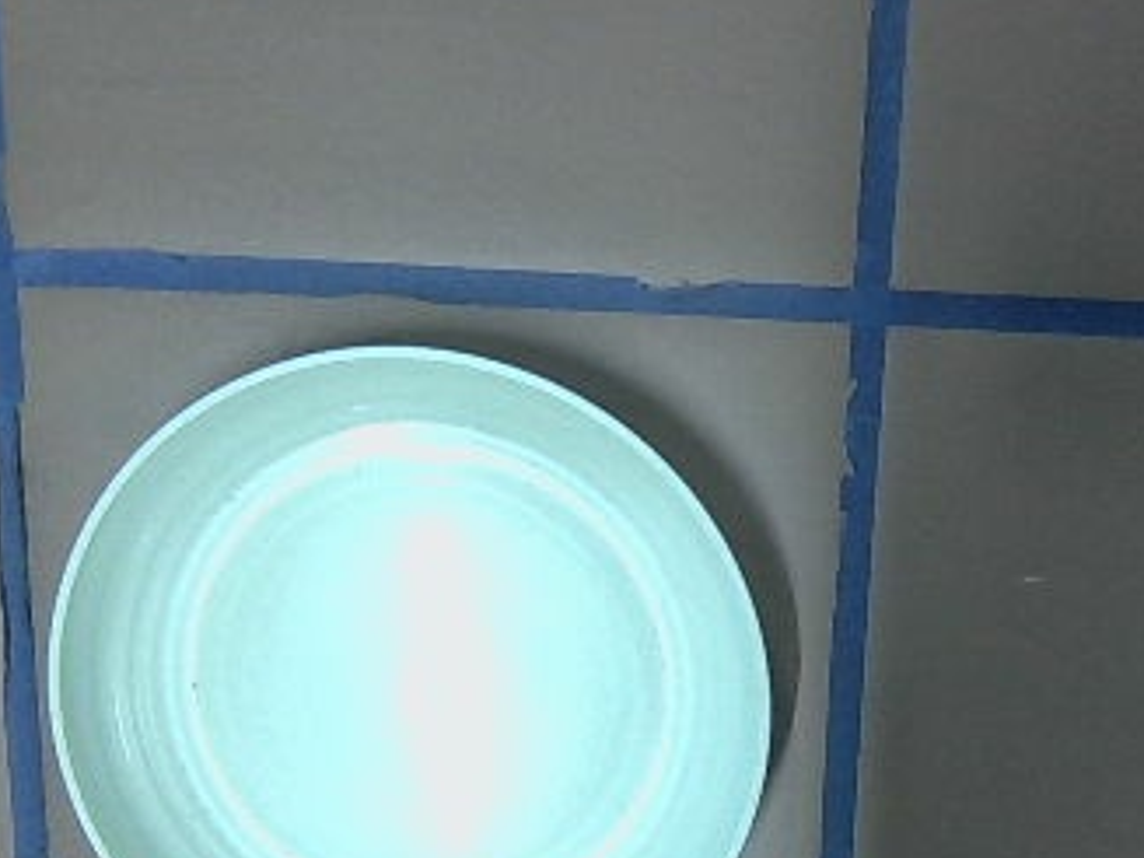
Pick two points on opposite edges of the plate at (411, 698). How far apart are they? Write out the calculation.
Actual size ≈ 19.8 cm
Edges: (54, 637), (767, 742)
Apparent size = √((767 - 54)² + (742 - 637)²) = 721 px
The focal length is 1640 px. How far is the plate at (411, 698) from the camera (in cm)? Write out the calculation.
Distance from the camera = focal length · actual size / apparent size = 1640 · 19.8 / 721 = 45.0 cm
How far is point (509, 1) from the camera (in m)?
0.426
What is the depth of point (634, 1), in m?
0.426
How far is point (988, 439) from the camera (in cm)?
45.2
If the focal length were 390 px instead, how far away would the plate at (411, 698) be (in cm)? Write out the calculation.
Distance from the camera = focal length · actual size / apparent size = 390 · 19.8 / 721 = 10.7 cm
